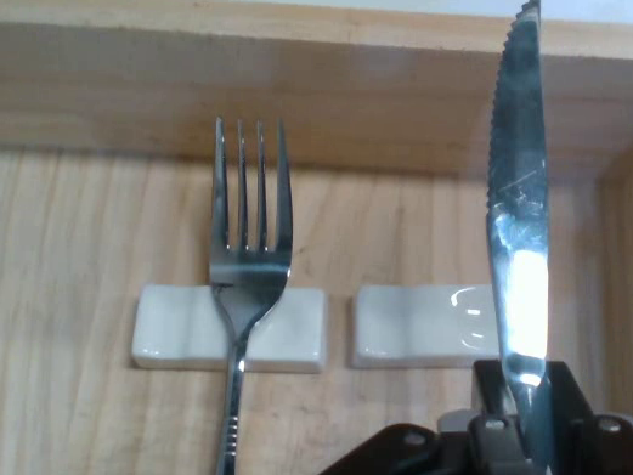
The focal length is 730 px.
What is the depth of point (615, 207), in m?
0.335
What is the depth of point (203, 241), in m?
0.325
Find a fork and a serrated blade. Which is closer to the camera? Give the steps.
Fork: pixel (249, 277), depth ~ 29.5 cm
Serrated blade: pixel (516, 220), depth ~ 17.5 cm
Depths: 17.5 < 29.5
Closer to the camera: serrated blade
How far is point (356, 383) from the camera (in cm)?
30.5
